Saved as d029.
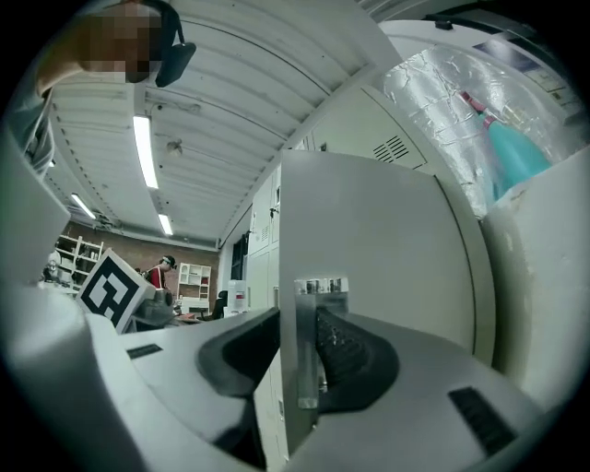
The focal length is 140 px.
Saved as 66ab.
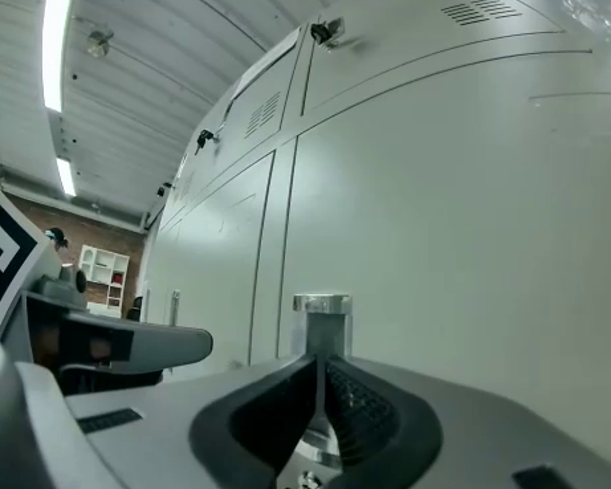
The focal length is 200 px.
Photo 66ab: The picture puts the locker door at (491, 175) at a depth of 0.2 feet.
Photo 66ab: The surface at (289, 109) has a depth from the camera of 0.7 feet.
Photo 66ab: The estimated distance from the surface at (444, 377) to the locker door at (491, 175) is 0.3 feet.
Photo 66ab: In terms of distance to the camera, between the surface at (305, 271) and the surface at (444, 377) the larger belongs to the surface at (305, 271).
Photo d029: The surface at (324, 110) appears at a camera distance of 3.6 feet.
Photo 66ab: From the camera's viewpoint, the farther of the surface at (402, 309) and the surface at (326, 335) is the surface at (326, 335).
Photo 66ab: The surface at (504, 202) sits 0.2 feet from the camera.
